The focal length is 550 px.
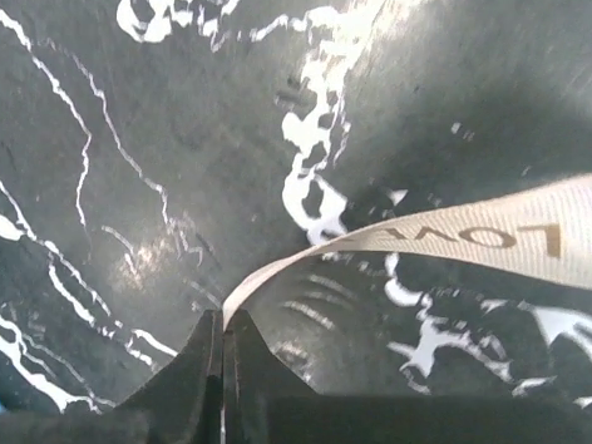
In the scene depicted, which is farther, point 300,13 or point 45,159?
point 45,159

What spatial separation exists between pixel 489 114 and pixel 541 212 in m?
0.027

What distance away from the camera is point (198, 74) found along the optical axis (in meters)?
0.151

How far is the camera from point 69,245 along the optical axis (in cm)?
18.9

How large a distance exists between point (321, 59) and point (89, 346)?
141mm

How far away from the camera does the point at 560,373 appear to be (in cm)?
15.2

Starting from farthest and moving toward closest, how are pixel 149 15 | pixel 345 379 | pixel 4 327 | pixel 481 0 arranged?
pixel 4 327 → pixel 345 379 → pixel 149 15 → pixel 481 0

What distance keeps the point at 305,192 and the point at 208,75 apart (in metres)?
0.042

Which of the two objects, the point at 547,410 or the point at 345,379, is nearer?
the point at 547,410

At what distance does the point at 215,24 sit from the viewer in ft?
0.477

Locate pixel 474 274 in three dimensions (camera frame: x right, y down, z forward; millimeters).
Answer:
(47, 14, 149)

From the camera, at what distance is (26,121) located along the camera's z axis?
0.572 feet

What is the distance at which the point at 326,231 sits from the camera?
15.7 cm

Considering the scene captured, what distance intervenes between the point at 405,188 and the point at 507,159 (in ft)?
0.081

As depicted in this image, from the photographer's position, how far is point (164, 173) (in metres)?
0.166

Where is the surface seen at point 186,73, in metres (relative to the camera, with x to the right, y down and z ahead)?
(-0.031, -0.042, 0.152)

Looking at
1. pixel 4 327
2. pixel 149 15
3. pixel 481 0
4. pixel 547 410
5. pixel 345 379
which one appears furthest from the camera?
pixel 4 327

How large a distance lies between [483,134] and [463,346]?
0.196ft

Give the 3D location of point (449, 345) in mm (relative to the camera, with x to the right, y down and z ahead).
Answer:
(43, 35, 158)

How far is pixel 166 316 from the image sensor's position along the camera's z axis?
0.187 meters

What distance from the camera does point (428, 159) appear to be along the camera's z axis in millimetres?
142

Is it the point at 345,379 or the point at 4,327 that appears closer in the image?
the point at 345,379

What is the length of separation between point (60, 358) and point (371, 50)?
0.553 ft
